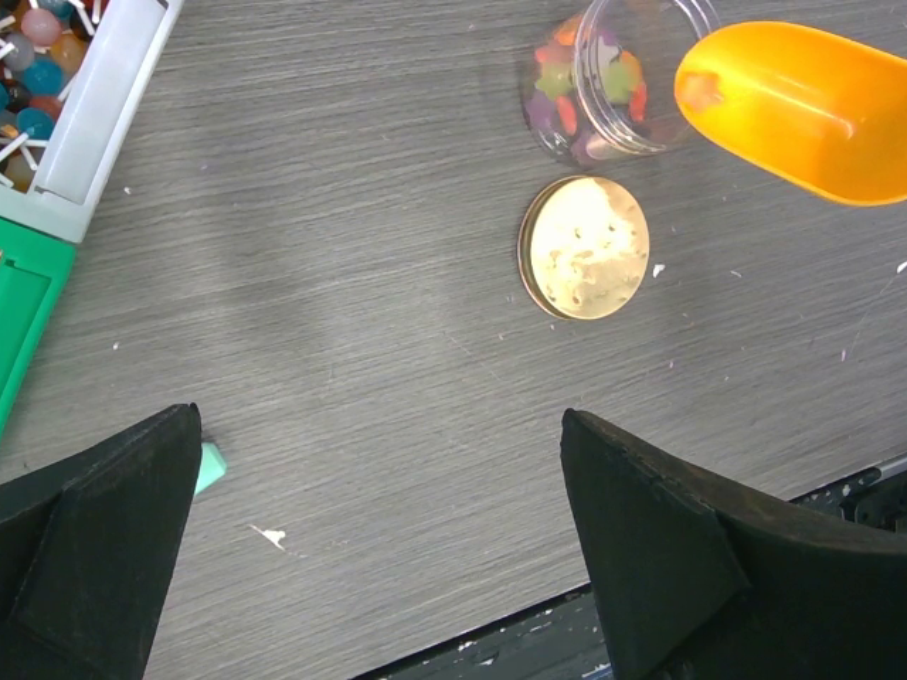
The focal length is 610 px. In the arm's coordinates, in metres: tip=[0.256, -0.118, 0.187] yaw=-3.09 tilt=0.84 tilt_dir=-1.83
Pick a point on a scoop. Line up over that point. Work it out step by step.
Scoop: pixel (838, 114)
Where the gripper would land: (273, 351)
Error right in the image ≈ 0.236 m
Error up in the image ≈ 0.110 m
Image right, in the arm's axes = (cos(yaw), sin(yaw)) = (cos(-3.09), sin(-3.09)) = (-0.999, -0.052)
Image up, in the arm's axes = (-sin(yaw), cos(yaw)) = (0.052, -0.999)
Move = error right * image right + error up * image up = 0.236 * (-0.999, -0.052) + 0.110 * (0.052, -0.999) = (-0.230, -0.122) m
New position = tip + move = (0.256, -0.118) + (-0.230, -0.122) = (0.026, -0.240) m
Length of the move = sqrt((-0.230)^2 + (-0.122)^2) = 0.260 m
Lined up already (within 0.02 m)? 0.260 >= 0.02, so no
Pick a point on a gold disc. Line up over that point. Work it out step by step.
Gold disc: pixel (583, 234)
Where the gripper would land: (273, 351)
Error right in the image ≈ 0.174 m
Error up in the image ≈ 0.063 m
Image right, in the arm's axes = (cos(yaw), sin(yaw)) = (cos(-3.09), sin(-3.09)) = (-0.999, -0.052)
Image up, in the arm's axes = (-sin(yaw), cos(yaw)) = (0.052, -0.999)
Move = error right * image right + error up * image up = 0.174 * (-0.999, -0.052) + 0.063 * (0.052, -0.999) = (-0.171, -0.072) m
New position = tip + move = (0.256, -0.118) + (-0.171, -0.072) = (0.085, -0.190) m
Length of the move = sqrt((-0.171)^2 + (-0.072)^2) = 0.186 m
Lined up already (within 0.02 m)? 0.186 >= 0.02, so no
